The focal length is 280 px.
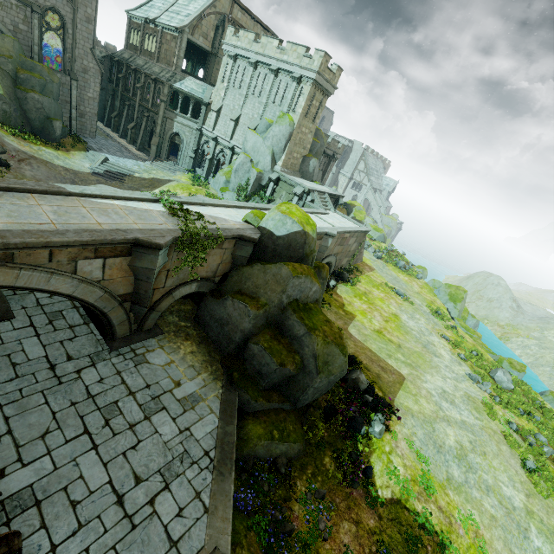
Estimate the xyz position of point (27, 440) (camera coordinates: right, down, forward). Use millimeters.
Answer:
(-7075, 4623, 7848)

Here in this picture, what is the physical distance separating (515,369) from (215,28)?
48870 millimetres

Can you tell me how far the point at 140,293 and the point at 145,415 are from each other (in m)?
4.43

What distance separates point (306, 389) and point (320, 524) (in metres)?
4.48

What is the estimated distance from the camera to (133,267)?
33.1ft

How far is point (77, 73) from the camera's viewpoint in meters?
30.8

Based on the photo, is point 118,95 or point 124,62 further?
point 118,95

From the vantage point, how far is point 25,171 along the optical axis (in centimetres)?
2269

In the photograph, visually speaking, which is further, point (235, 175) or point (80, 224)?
point (235, 175)

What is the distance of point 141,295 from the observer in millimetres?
10938

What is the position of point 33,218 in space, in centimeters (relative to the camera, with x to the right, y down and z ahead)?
(-746, -179, 848)

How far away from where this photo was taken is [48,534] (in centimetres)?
655

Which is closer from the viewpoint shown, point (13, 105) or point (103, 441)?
point (103, 441)

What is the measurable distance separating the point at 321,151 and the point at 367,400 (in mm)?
29166

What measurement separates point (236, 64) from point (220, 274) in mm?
29213

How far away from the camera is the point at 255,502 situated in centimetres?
970

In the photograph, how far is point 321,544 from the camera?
9.38 meters

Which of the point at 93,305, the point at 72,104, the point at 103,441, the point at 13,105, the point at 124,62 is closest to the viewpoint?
the point at 103,441

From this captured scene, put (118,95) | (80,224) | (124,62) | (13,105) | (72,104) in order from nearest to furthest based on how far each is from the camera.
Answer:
1. (80,224)
2. (13,105)
3. (72,104)
4. (124,62)
5. (118,95)

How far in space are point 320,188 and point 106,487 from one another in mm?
30396

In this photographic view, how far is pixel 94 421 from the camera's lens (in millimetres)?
8875

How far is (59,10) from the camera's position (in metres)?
27.3

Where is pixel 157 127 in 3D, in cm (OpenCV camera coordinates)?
(-1492, -1872, 3472)
